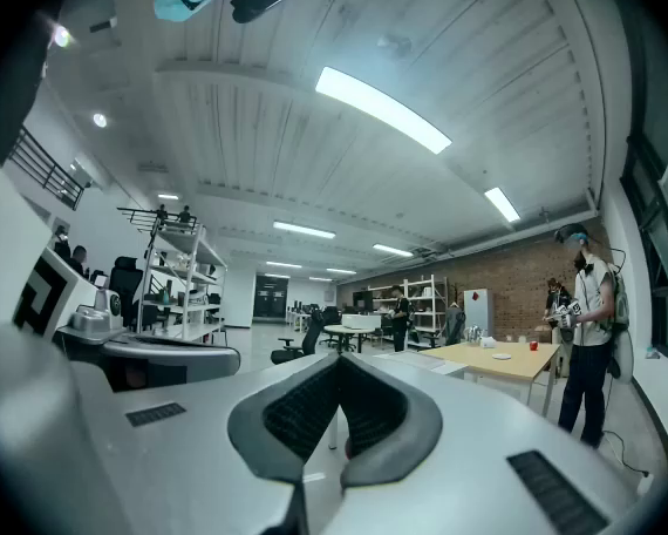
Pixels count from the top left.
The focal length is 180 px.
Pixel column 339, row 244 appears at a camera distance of 16 ft.
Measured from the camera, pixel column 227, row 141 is 5 ft away.
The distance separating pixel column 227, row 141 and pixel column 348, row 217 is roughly 8 ft.
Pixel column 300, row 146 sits 6 ft from the camera.
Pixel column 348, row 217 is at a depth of 11 ft.
